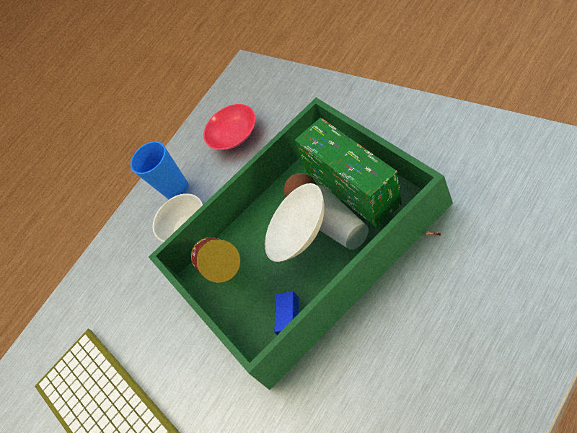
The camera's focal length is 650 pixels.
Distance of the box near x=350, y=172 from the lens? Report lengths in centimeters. 95.5 centimeters.
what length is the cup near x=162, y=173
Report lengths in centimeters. 11.1 centimeters.
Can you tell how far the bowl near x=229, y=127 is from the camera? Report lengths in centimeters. 128.7 centimeters.
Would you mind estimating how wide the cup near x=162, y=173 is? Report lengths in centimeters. 6.3 centimeters.
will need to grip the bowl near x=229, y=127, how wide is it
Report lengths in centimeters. 11.0 centimeters.
